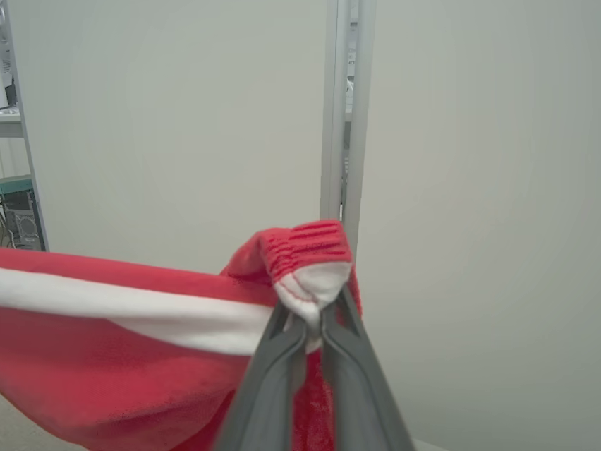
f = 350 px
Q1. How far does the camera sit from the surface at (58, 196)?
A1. Depth: 107.9 centimeters.

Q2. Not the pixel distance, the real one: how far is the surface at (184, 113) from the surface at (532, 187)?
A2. It's about 67.7 centimeters.

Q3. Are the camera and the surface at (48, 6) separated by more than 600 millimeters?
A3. yes

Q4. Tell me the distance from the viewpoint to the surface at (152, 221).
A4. It's roughly 89.5 centimeters from the lens.

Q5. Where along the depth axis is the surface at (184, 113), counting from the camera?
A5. 78.1 centimeters, roughly.

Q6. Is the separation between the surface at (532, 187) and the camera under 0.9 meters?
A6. yes

